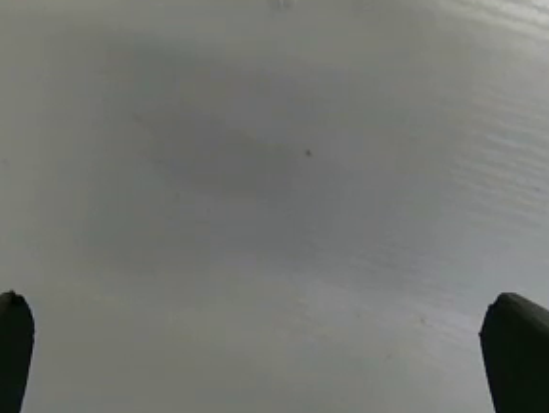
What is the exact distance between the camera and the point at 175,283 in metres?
0.296

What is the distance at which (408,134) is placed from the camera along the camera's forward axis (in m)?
0.264

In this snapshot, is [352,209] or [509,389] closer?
[509,389]

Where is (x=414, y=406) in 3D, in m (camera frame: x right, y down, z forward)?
(0.055, 0.079, 0.297)

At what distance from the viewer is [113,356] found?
0.311 m

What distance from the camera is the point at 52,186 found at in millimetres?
291

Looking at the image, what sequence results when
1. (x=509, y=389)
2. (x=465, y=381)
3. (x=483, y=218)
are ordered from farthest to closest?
(x=465, y=381) > (x=483, y=218) > (x=509, y=389)

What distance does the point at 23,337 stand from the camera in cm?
14.4

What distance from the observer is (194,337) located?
302mm

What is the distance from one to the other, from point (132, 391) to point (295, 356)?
7.2 centimetres

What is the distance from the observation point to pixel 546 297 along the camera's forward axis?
0.275 m

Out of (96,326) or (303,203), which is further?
(96,326)

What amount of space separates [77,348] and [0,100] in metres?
0.106

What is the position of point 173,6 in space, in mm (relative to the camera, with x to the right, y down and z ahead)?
(-36, -70, 263)

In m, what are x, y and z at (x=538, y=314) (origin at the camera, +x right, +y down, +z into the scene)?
(0.045, 0.018, 0.128)

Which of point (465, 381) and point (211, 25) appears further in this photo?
point (465, 381)

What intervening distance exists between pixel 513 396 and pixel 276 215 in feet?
0.517

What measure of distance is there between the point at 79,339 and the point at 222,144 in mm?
105

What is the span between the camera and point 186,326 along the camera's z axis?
30.1 centimetres

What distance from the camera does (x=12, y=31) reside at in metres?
0.274

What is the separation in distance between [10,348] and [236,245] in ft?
0.510

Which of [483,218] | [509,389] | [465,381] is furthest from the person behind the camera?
[465,381]
